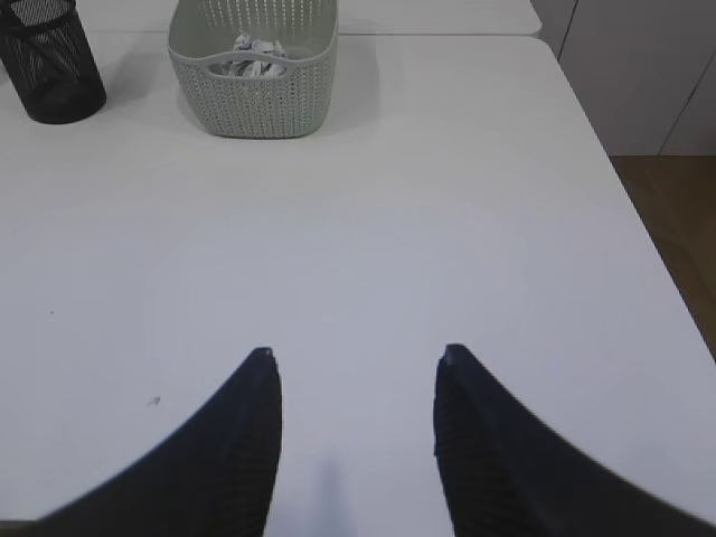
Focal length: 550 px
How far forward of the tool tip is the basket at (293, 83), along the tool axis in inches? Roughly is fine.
16in.
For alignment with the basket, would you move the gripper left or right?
Left.
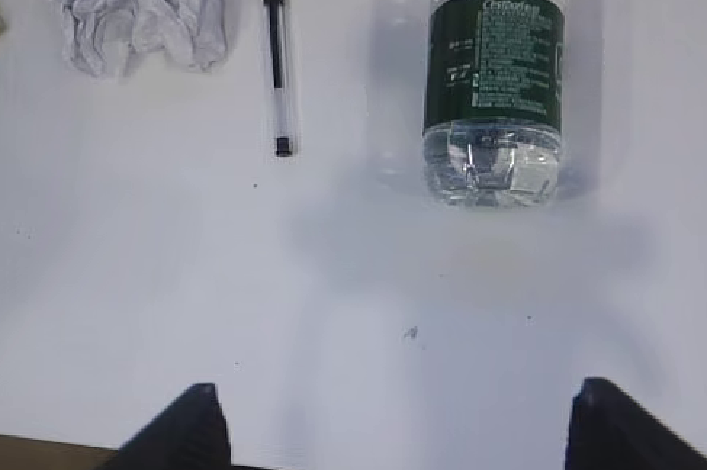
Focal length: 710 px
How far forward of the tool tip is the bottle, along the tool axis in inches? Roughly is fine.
8in.
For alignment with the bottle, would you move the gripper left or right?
Right.
